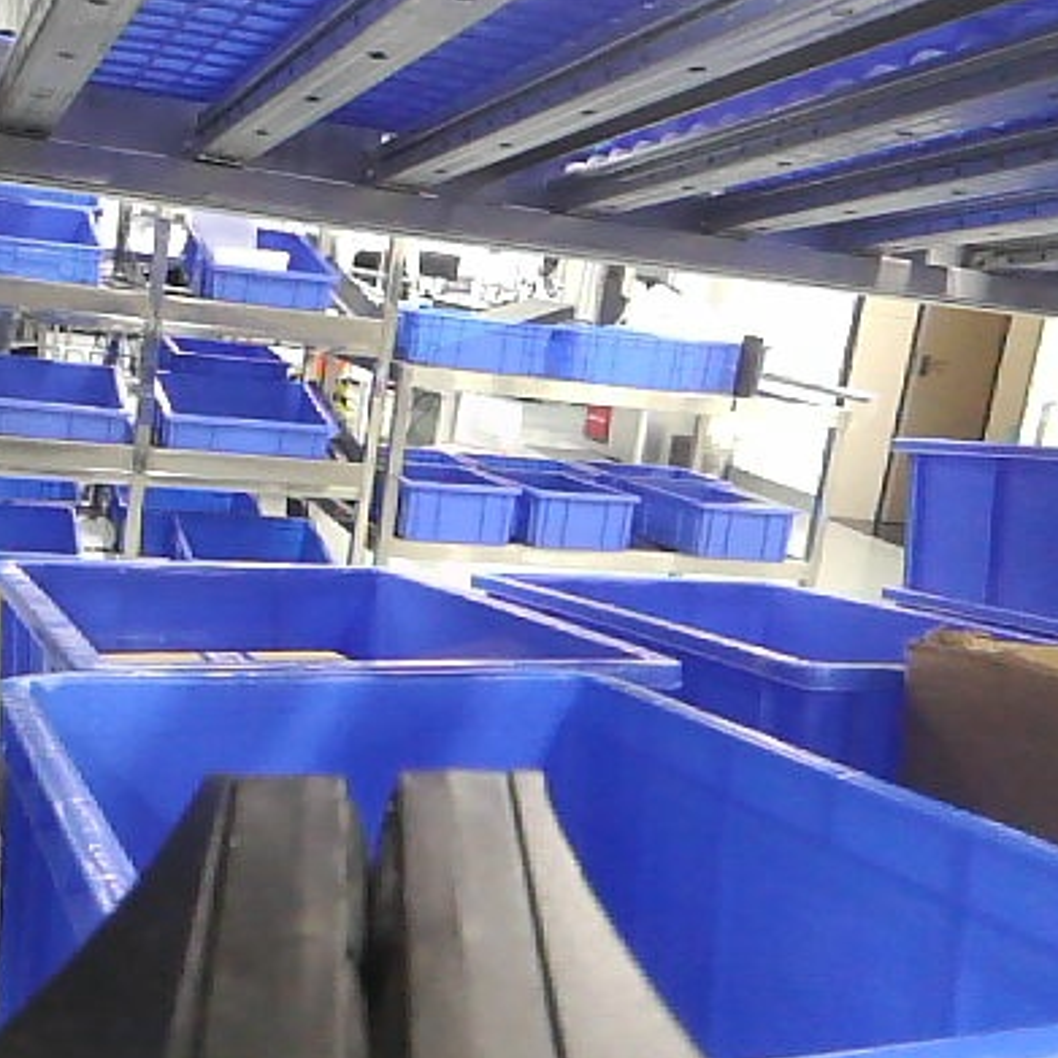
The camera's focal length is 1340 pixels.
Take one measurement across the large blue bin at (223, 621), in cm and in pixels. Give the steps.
Physical size ≈ 37.8 cm
Endpoints: (3, 617), (582, 629)
Size in the image = √((582 − 3)² + (629 − 617)²) = 579 px
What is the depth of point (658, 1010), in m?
0.09
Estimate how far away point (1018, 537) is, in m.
1.15
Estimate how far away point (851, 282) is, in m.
1.24
